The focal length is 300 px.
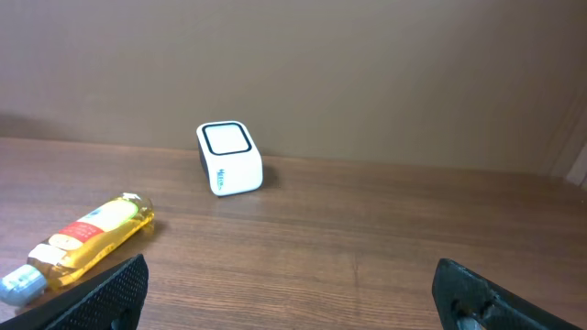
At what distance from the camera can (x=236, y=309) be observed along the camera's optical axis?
0.962ft

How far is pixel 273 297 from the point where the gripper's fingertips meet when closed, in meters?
0.239

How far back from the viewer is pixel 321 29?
0.518 metres

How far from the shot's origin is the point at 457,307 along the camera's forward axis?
0.082 metres

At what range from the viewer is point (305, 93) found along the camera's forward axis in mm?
571

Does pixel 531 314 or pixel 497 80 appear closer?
pixel 531 314

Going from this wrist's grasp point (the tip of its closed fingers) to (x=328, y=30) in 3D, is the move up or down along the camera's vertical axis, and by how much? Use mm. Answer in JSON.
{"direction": "up", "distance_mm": 268}

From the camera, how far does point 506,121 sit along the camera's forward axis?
22.09 inches

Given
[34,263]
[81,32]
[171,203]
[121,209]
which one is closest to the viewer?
[34,263]

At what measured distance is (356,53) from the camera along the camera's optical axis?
0.531 meters

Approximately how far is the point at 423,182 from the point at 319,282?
32.9 centimetres

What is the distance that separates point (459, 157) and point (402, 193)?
0.187 m

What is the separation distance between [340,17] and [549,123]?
1.448ft

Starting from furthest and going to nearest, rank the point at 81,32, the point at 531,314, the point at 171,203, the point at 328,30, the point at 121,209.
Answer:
the point at 81,32 → the point at 328,30 → the point at 171,203 → the point at 121,209 → the point at 531,314

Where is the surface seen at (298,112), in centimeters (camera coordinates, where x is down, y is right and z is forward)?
(-10.2, 1.5, 59.0)

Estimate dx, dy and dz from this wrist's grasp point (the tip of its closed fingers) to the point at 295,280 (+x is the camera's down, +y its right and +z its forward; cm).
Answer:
(9.5, 0.6, 23.6)

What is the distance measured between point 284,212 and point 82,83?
501 mm

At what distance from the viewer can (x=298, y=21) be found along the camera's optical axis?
51.5 centimetres

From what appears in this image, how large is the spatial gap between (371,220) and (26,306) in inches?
16.12

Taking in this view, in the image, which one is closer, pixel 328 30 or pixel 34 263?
pixel 34 263

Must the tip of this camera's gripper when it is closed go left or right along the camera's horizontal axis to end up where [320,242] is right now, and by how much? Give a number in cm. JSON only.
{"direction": "right", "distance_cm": 3.9}

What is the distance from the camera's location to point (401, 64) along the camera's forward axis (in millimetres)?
533

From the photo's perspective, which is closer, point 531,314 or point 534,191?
point 531,314

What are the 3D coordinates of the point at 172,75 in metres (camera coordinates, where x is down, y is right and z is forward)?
(-0.172, -0.230, 0.577)

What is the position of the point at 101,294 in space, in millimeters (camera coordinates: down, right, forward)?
(32, -46, 72)

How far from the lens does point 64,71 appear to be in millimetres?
592

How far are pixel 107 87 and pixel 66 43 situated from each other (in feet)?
0.336
